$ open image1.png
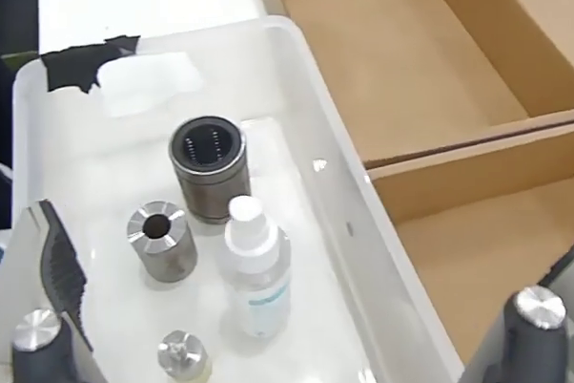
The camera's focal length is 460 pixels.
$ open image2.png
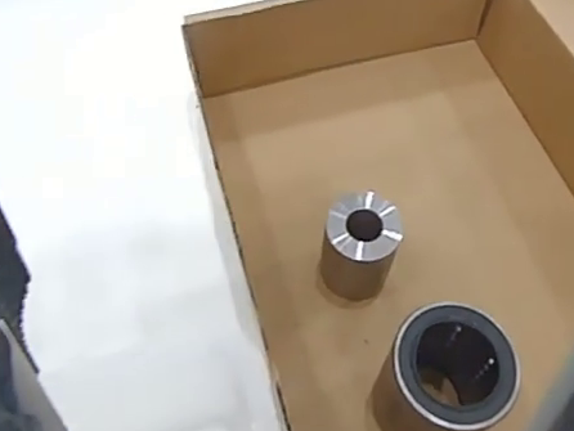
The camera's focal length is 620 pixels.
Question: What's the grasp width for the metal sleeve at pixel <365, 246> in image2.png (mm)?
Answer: 35

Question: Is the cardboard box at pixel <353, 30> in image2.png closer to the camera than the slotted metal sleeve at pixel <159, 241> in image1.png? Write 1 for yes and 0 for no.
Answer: 0

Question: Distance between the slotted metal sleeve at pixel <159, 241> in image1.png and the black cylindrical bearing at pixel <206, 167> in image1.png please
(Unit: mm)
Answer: 55

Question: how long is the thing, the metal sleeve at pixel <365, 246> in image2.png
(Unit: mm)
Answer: 58

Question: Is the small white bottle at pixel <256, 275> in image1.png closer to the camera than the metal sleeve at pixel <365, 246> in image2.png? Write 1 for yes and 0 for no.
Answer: 1

